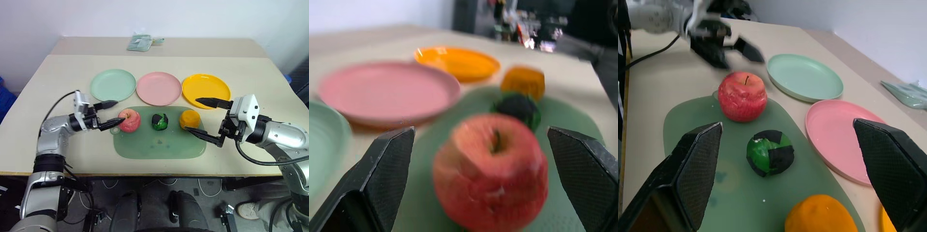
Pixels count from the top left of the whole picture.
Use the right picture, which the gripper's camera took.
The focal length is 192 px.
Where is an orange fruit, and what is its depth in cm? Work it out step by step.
Pixel: (821, 214)
Opposite edges: (789, 213), (848, 213)
Apparent size = 848 - 789 = 59 px
Actual size ~ 6.1 cm
Distance from the camera = focal length * actual size / apparent size = 192 * 6.1 / 59 = 19.9 cm
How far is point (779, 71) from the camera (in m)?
0.480
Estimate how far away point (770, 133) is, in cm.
24.9
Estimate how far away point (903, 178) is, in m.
0.065
